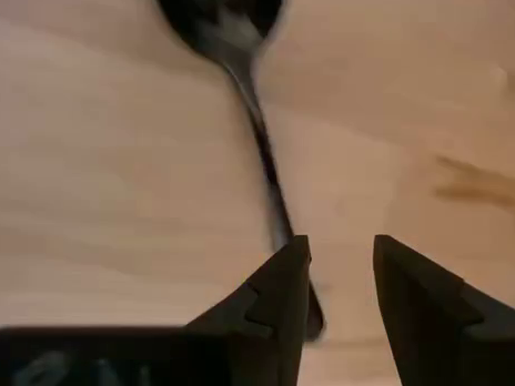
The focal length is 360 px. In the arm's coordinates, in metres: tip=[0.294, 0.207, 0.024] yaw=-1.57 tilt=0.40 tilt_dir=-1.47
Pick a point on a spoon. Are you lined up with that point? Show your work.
Spoon: at (240, 88)
Going straight down, the gripper lands at: (306, 209)
Gap right in the picture ≈ -0.023 m
Gap up in the picture ≈ 0.046 m
Picture right, in the arm's axes = (cos(yaw), sin(yaw)) = (cos(-1.57), sin(-1.57)) = (0.001, -1.000)
Picture up, in the arm's axes = (-sin(yaw), cos(yaw)) = (1.000, 0.001)
Move = gap right × picture right + gap up × picture up = -0.023 × (0.001, -1.000) + 0.046 × (1.000, 0.001) = (0.046, 0.023) m
New position = tip + move = (0.294, 0.207) + (0.046, 0.023) = (0.340, 0.230) m
Length of the move = √(0.046² + 0.023²) = 0.051 m
Lined up (within 0.02 m)? 0.051 ≥ 0.02, so no
